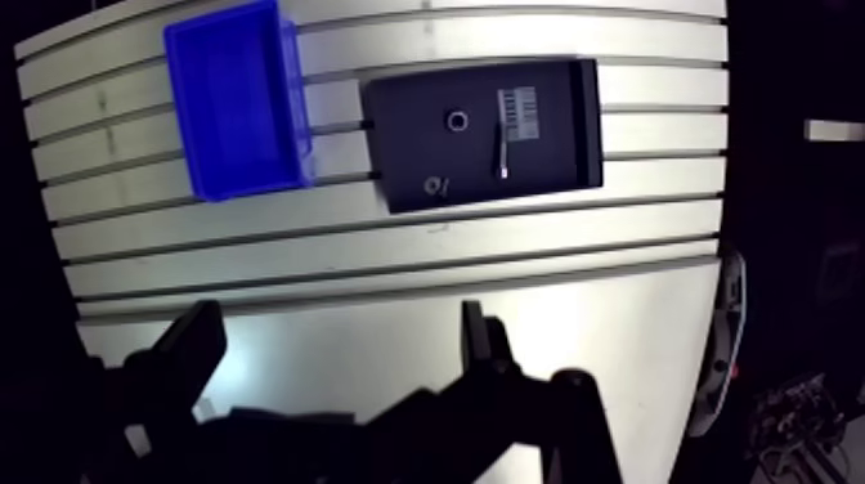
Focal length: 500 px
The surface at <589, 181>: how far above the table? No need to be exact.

Its height is 26 mm.

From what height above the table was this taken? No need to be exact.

It's 469 mm up.

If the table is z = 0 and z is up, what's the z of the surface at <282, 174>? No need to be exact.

Its height is 27 mm.

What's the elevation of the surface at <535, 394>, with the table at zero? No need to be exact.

Its height is 369 mm.

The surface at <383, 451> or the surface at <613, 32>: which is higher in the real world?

It's the surface at <383, 451>.

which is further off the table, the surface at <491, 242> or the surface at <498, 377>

The surface at <498, 377> is higher.

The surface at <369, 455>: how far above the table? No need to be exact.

It's 399 mm up.

